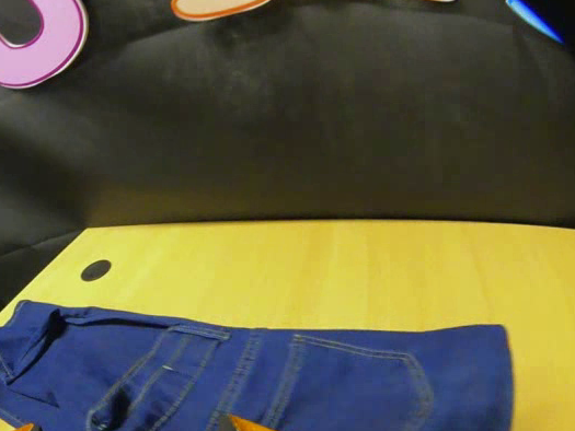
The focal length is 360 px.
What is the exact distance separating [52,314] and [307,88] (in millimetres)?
460

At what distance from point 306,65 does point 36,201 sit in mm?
535

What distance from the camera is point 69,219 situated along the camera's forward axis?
0.55m

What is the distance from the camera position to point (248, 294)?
398 millimetres

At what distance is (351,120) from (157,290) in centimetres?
35.1

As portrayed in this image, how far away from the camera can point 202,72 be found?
16.03 inches

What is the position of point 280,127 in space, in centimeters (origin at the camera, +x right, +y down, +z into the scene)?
(0.0, -12.5, 43.9)

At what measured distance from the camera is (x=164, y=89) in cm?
42.1

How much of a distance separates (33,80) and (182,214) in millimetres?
345

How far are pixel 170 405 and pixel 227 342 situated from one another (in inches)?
3.54

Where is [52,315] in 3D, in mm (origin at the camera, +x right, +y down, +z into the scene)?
(-294, 142, 354)

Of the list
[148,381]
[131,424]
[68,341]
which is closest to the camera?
[131,424]

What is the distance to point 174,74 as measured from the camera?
41.0 centimetres

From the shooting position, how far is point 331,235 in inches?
19.17

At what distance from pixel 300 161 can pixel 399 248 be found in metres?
0.18

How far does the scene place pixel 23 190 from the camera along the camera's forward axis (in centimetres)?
51.5

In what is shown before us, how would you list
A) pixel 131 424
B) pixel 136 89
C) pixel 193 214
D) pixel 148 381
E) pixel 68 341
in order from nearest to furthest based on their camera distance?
pixel 131 424, pixel 148 381, pixel 68 341, pixel 136 89, pixel 193 214

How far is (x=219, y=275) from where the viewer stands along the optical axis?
43.9 cm

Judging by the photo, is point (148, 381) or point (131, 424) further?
point (148, 381)

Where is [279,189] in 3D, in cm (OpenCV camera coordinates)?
(-0.9, -4.0, 49.0)

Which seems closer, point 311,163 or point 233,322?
point 233,322

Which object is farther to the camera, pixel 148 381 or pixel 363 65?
pixel 363 65

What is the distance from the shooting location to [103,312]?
36.9 cm
